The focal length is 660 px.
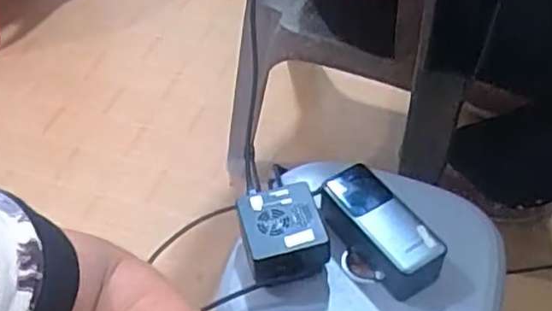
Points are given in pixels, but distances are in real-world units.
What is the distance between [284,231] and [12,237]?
0.380m

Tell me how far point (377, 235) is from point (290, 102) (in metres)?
0.723

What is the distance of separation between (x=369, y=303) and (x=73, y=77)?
94.0cm

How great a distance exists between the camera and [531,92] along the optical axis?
2.766ft

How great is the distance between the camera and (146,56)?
139.6 cm

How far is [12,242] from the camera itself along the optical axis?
242 mm

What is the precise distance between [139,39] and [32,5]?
286 mm

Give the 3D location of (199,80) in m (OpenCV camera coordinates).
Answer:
(-0.151, -0.148, 1.311)

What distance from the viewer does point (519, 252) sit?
41.68 inches

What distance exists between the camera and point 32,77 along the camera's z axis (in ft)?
4.427

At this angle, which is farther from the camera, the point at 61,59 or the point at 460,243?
the point at 61,59

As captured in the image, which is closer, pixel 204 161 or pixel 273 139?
pixel 204 161

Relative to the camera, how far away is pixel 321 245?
0.604 meters

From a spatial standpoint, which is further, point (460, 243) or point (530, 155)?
point (530, 155)

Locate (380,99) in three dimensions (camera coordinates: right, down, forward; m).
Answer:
(0.193, -0.103, 1.233)

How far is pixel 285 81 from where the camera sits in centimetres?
128.9

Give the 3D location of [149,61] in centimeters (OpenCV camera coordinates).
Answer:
(-26.3, -19.4, 137.4)

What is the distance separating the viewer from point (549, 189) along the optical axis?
0.876 metres

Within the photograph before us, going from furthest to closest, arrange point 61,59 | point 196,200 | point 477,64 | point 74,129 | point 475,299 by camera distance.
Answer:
point 61,59
point 74,129
point 196,200
point 477,64
point 475,299

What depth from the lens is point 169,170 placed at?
3.690 feet

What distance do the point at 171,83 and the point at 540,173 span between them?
75.6 cm

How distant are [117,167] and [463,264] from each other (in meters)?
0.716

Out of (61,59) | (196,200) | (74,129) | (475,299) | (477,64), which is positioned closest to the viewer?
(475,299)
